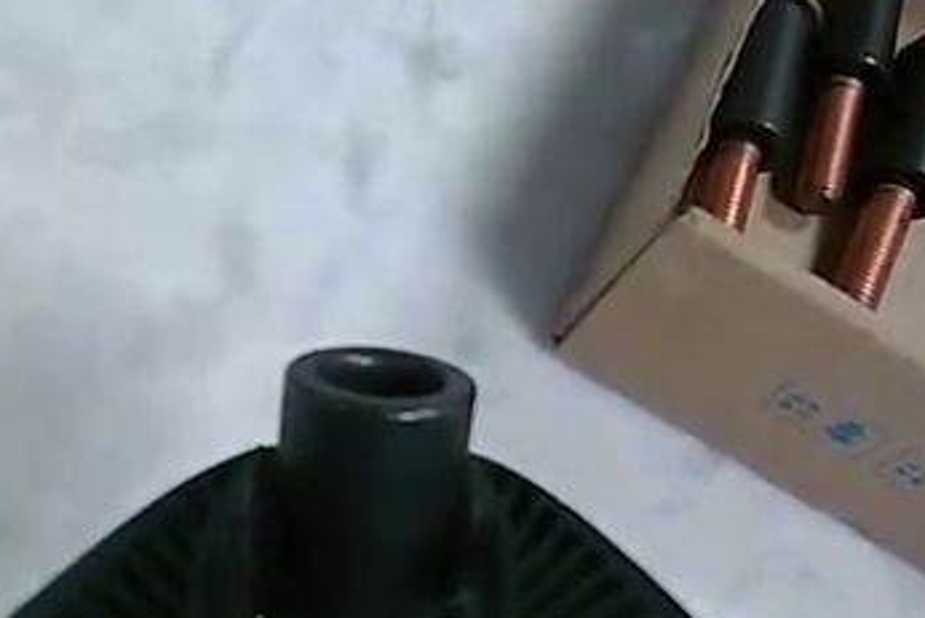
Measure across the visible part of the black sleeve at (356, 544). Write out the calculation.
Real span ≈ 1.9 cm
Endpoints: (281, 539), (465, 553)
Apparent span = sqrt((465 - 281)^2 + (553 - 539)^2) = 185 px
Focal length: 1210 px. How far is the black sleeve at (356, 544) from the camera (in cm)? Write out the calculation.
Depth = focal length * real span / apparent span = 1210 * 1.9 / 185 = 12.4 cm
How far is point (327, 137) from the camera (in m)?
0.24
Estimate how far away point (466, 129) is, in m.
0.25
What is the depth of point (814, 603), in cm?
21.4
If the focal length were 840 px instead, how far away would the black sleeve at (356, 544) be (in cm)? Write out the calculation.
Depth = focal length * real span / apparent span = 840 * 1.9 / 185 = 8.6 cm
